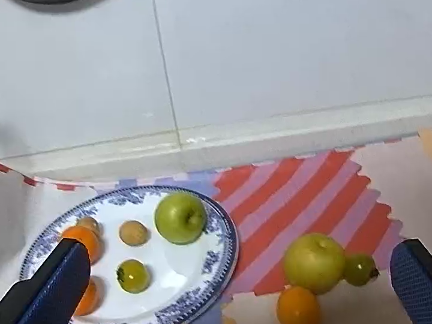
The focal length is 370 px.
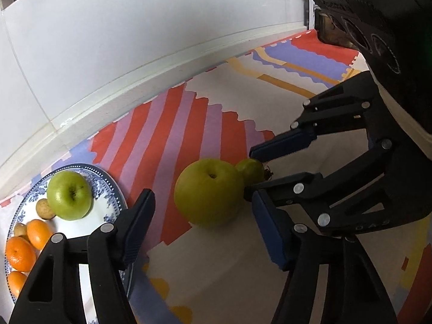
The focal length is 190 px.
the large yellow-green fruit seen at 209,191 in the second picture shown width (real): 4.7 cm
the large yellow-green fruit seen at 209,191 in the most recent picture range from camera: 11.0 cm
